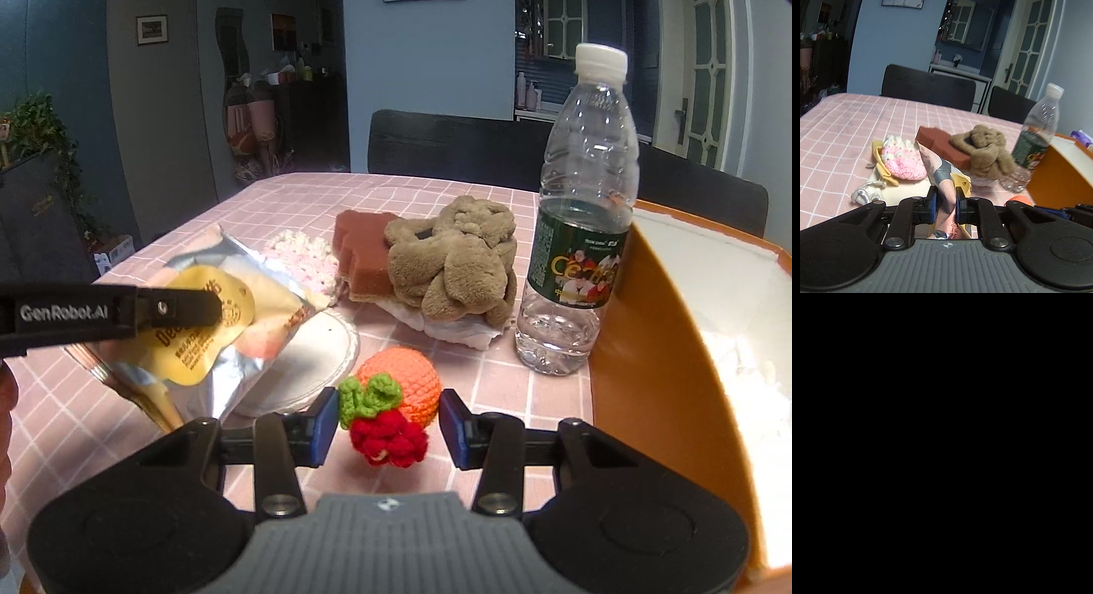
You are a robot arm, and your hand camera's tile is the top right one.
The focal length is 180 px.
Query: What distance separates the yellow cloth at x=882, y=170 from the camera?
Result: 27.3 cm
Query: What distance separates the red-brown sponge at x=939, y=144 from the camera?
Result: 31.9 cm
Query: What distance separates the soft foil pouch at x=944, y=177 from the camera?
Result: 14.2 cm
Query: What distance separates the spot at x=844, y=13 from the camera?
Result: 252.1 cm
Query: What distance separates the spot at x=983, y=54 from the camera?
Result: 233.8 cm
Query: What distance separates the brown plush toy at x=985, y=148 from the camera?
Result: 29.8 cm
